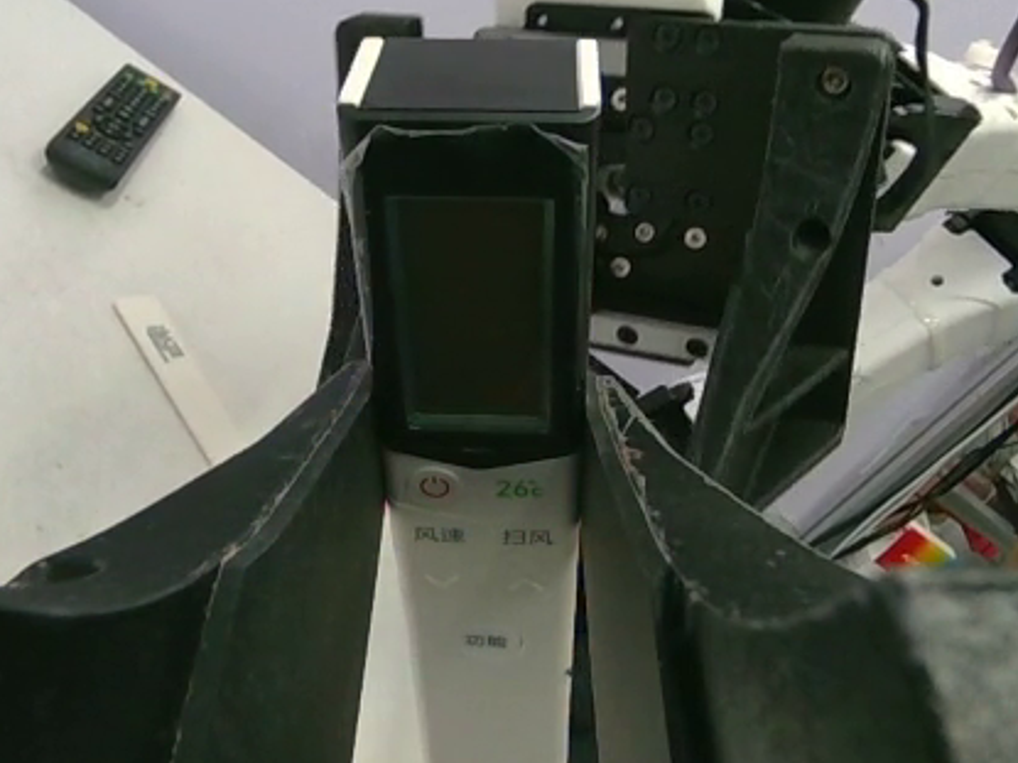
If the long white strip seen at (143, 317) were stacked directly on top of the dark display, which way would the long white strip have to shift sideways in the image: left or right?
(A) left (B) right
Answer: B
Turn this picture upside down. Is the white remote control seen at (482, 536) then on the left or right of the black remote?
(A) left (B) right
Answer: A
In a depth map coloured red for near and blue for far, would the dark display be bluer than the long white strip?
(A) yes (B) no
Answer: B
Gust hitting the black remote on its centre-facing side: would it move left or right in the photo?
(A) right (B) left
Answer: B
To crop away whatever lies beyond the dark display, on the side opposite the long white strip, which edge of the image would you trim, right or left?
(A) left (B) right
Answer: B
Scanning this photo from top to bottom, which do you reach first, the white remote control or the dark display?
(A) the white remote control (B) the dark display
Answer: B
